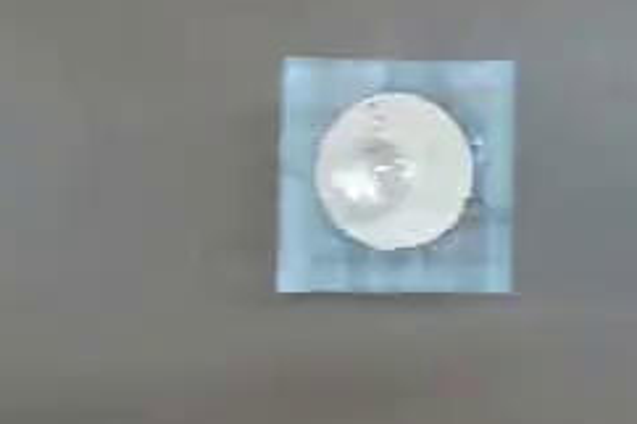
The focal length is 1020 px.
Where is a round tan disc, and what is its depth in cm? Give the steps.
Location: (393, 164)
Edge pixels: (317, 171), (472, 171)
Span in the image = 472 − 317 = 155 px
Physical span ≈ 8.3 cm
Distance = focal length × physical span ÷ span in the image = 1020 × 8.3 ÷ 155 = 54.6 cm
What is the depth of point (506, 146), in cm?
54.7
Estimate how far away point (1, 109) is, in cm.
68.5
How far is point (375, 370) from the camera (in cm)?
68.1
